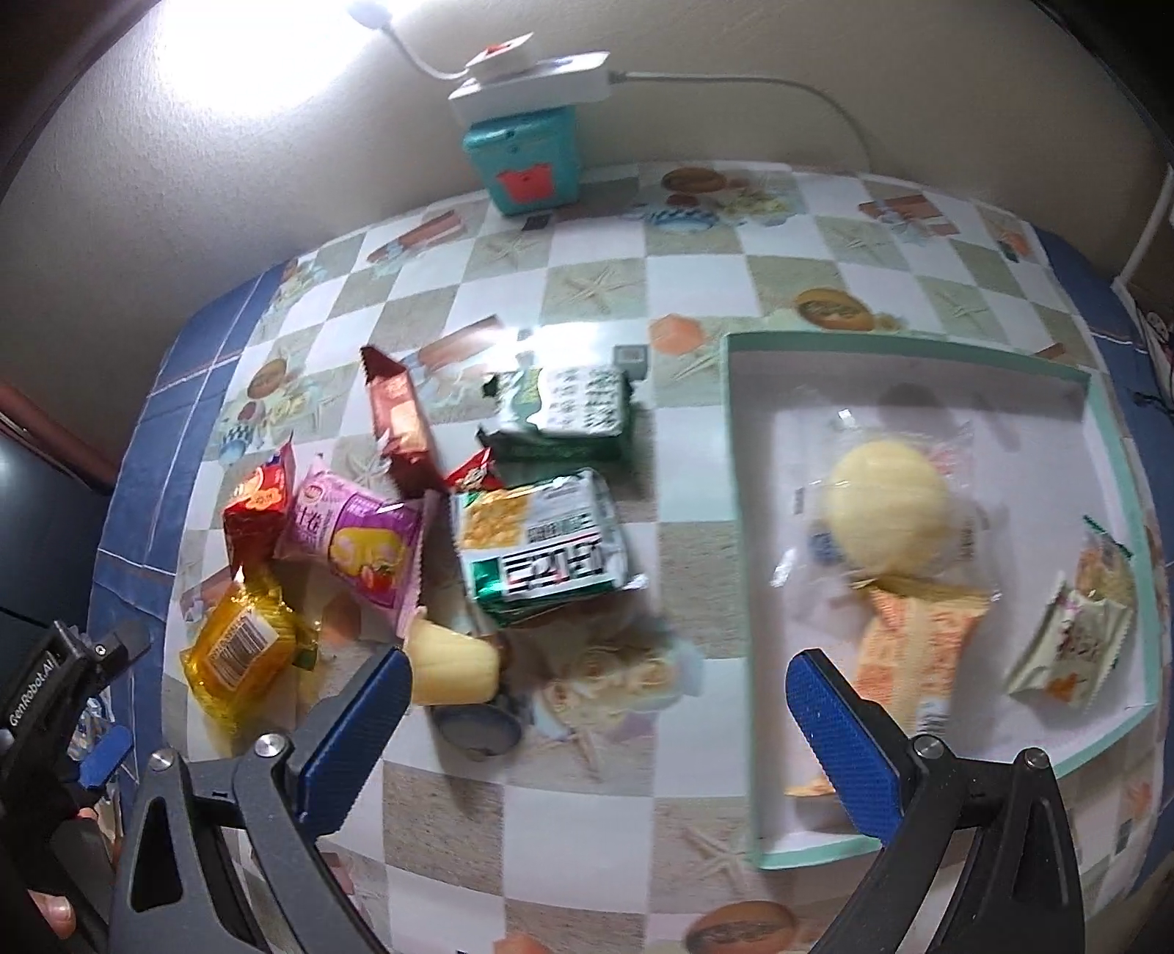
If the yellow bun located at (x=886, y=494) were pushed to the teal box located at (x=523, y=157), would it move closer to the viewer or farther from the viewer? farther
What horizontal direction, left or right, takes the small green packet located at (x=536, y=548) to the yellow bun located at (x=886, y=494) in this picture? right
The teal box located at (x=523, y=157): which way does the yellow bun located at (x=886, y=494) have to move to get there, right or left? left
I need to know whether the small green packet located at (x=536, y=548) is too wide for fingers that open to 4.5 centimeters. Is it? yes
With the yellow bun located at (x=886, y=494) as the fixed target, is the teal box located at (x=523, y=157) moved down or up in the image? down
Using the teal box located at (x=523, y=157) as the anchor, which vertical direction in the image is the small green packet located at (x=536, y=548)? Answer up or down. down
